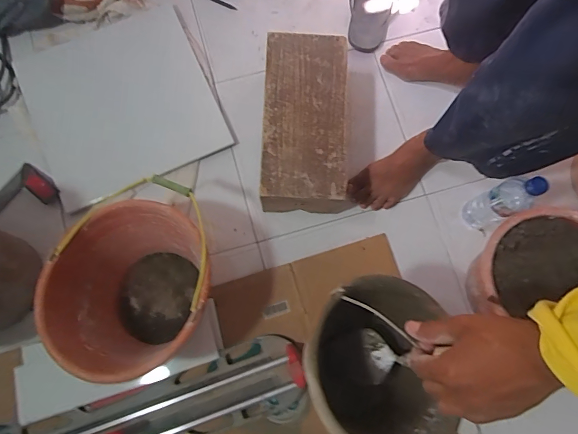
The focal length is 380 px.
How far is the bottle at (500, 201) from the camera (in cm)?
75.0
